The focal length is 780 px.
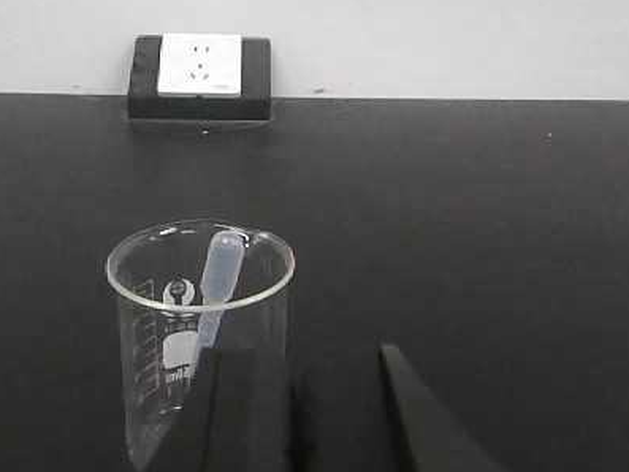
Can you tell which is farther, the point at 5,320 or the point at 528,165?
the point at 528,165

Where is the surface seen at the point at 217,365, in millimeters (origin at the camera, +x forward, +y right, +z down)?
(109, -13, 18)

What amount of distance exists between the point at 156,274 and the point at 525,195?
0.37m

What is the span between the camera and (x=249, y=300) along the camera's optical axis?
0.957 feet

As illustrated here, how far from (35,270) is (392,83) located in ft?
1.61

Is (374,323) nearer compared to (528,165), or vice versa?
(374,323)

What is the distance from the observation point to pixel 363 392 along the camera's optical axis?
105 millimetres

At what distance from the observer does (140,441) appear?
0.33m

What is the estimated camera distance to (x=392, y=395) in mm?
102

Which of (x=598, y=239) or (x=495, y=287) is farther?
(x=598, y=239)

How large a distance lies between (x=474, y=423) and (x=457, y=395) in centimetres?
2.2

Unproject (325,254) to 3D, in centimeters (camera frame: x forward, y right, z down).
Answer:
(52.6, 0.7, 1.2)

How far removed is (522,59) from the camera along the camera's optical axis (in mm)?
858

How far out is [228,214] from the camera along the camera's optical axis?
580 millimetres

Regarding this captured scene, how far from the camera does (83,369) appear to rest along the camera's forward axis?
40.1cm

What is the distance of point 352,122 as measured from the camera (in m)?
0.79

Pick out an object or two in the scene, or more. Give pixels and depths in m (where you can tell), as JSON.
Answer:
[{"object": "black bench", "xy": [583, 239], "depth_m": 0.556}, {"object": "transparent chemical", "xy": [178, 317]}]

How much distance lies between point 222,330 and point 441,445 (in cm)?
20.5
